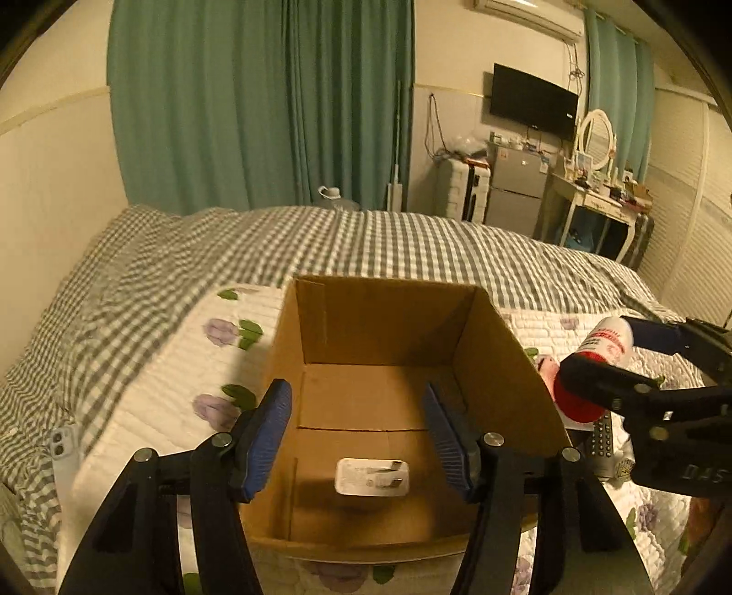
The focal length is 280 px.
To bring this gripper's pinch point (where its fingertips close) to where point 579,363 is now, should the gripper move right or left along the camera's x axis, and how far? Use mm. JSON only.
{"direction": "right", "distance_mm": 103}

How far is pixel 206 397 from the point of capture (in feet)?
0.766

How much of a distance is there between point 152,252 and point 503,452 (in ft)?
2.045

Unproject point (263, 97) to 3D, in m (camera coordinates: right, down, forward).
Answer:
(-0.574, -1.342, 1.307)

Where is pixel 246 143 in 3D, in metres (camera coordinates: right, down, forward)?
(-0.612, -0.955, 1.294)

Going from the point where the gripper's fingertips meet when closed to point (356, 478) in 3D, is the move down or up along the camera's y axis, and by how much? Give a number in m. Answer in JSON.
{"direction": "down", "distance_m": 0.076}

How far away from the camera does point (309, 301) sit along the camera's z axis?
272mm

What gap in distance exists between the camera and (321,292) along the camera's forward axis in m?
0.267

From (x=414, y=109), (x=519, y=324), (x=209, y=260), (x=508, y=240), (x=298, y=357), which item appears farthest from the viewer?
(x=414, y=109)

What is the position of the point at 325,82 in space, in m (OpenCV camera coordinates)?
(-0.224, -1.728, 1.577)

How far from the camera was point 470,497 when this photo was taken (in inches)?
2.38

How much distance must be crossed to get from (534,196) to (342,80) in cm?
160.7

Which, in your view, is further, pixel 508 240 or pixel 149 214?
pixel 149 214

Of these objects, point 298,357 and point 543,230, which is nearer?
point 298,357

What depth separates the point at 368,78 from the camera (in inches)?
60.46

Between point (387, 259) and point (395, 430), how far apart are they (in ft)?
0.873

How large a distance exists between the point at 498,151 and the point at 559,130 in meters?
0.752

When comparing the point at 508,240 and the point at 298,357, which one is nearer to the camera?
the point at 298,357

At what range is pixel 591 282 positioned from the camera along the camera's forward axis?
1.446 ft

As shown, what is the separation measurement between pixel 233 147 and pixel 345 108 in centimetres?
101.9

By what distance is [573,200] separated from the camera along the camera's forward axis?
1.380 meters

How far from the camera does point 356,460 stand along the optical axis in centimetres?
17.6

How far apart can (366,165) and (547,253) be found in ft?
5.998

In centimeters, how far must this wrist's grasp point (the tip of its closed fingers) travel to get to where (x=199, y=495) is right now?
8.9

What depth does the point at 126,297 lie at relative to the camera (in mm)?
282

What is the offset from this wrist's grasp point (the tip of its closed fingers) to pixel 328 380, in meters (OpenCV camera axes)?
(-0.029, 0.038, 0.170)

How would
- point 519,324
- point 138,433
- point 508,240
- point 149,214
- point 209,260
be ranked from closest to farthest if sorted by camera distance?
1. point 138,433
2. point 519,324
3. point 209,260
4. point 508,240
5. point 149,214
